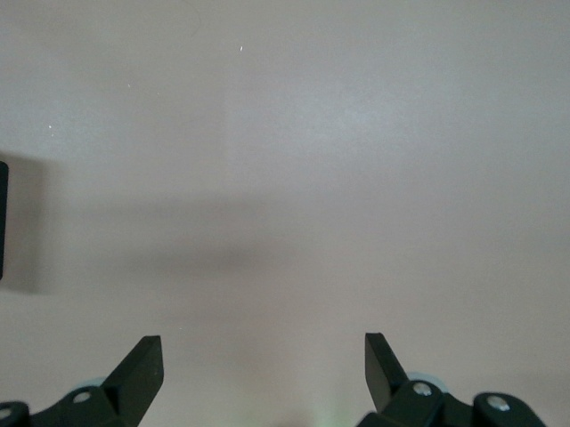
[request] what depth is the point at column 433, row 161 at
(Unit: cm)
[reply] 59.6
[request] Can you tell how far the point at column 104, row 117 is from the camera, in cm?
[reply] 58.3
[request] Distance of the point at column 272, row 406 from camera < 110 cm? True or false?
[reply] True
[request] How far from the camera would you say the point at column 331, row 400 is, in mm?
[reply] 675
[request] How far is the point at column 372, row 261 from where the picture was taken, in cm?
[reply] 62.7
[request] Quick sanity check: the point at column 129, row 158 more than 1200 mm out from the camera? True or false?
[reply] False
